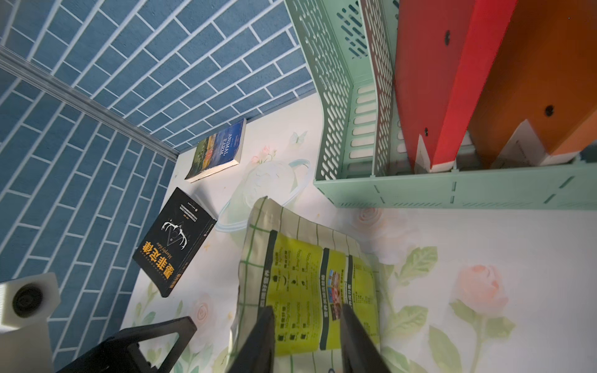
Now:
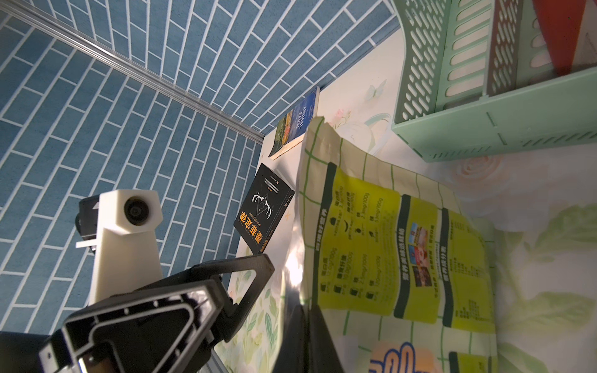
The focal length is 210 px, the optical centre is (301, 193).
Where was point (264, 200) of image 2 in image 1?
[178, 228]
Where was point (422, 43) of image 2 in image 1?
[334, 117]
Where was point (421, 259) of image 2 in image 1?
[335, 297]
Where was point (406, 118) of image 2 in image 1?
[323, 175]
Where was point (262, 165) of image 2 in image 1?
[177, 189]
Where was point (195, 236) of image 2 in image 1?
[68, 274]
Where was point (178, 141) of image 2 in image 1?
[49, 148]
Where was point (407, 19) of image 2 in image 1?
[324, 99]
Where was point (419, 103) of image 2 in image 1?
[332, 162]
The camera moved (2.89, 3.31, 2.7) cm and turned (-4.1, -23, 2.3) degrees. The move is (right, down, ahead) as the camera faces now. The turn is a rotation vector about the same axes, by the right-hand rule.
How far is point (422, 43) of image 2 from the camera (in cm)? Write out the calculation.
Match in image 1: (334, 117)
Lens distortion: small, but non-square pixels can throw off triangulation
Depth by eye ~ 27.3 cm
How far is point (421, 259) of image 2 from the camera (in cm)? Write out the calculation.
Match in image 1: (335, 297)
Lens distortion: small, but non-square pixels can throw off triangulation
Depth by eye ~ 13.8 cm
